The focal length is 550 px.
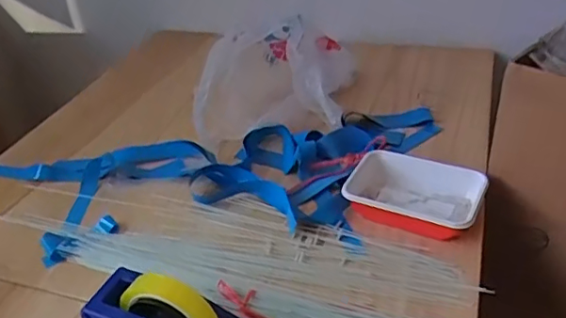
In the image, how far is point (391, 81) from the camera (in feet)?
3.37

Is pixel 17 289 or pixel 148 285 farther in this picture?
pixel 17 289

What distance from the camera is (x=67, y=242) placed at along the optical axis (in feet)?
2.39

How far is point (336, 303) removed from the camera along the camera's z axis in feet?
2.02

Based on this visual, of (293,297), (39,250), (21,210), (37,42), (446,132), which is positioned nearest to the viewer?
(293,297)

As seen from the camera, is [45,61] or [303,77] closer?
[303,77]

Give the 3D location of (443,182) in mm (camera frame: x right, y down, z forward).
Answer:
(220, 33, 755)

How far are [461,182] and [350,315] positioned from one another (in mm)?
258

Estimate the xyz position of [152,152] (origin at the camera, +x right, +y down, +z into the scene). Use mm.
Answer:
(-211, -10, 881)

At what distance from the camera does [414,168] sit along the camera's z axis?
766 mm

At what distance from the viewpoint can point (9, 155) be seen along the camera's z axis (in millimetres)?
1420

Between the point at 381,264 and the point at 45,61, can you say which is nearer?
the point at 381,264

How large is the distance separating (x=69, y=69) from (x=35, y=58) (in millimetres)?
111

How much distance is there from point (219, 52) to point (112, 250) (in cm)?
34.1

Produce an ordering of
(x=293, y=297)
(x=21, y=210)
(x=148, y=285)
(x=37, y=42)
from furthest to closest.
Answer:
(x=37, y=42) > (x=21, y=210) > (x=293, y=297) > (x=148, y=285)

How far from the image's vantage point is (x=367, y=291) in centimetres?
62.5

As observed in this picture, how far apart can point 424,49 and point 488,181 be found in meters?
0.37

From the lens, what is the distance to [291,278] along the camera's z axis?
0.65m

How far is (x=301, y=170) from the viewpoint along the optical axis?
824 millimetres

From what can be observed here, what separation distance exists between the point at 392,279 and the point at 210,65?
1.404 feet

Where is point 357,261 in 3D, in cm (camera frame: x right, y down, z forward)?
(9.1, 12.5, 66.8)

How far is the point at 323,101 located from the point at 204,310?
462 mm

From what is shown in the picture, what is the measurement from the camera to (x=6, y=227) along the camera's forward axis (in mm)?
773
